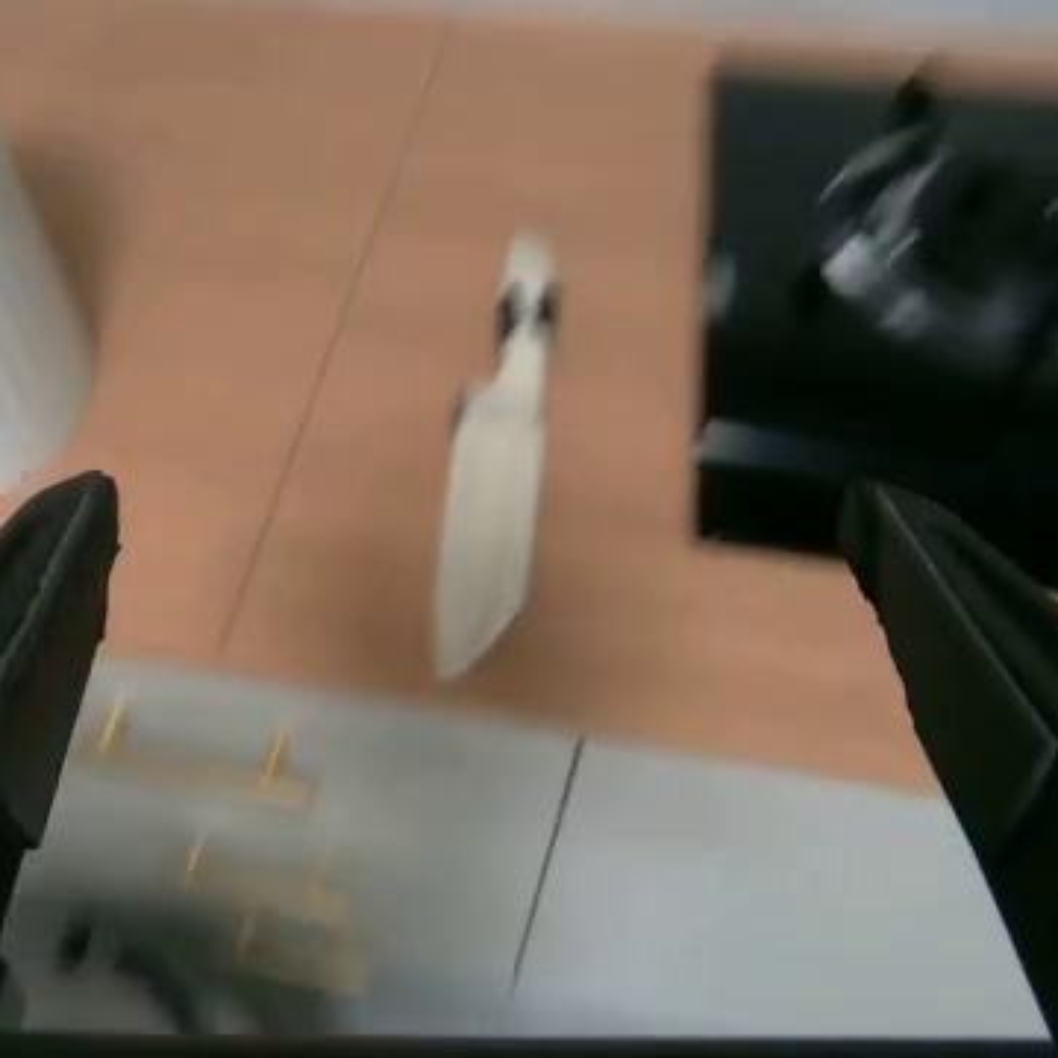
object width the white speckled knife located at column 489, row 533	40 millimetres.
